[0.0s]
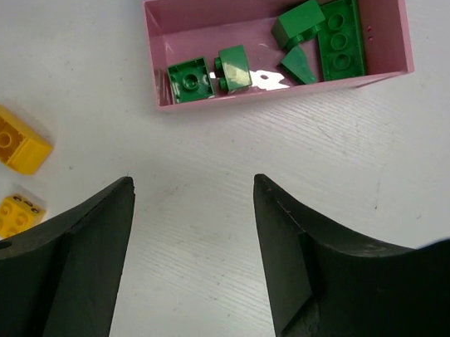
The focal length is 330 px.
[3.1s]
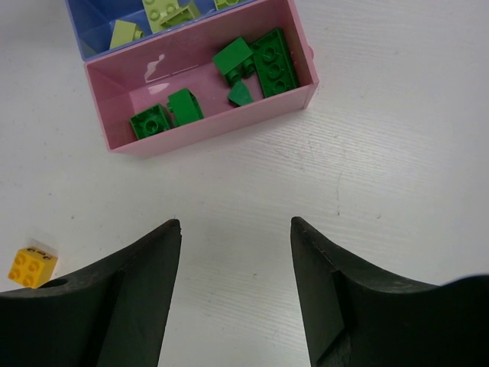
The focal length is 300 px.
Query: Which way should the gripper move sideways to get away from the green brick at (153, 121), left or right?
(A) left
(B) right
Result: (B) right
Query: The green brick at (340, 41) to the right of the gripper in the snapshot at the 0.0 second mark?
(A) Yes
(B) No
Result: (A) Yes
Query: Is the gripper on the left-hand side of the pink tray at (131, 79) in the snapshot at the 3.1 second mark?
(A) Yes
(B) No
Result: (B) No
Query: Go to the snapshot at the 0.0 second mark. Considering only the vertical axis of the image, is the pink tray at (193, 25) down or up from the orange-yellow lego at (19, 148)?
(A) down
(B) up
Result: (B) up
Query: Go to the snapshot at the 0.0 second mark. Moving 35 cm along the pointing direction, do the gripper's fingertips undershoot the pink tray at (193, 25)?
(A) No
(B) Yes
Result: (A) No
